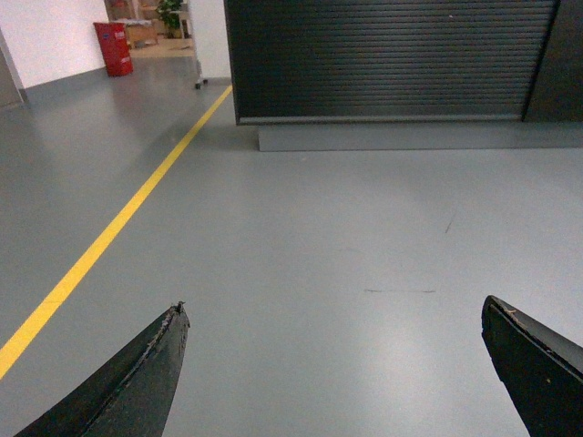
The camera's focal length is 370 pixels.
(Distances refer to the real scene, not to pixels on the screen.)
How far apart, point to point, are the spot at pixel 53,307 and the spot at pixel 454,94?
Roughly 1.71 m.
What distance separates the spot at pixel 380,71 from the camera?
Roughly 1.60 m.
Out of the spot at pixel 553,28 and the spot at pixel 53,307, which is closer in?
The spot at pixel 53,307.
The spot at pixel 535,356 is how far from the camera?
Roughly 0.08 m.
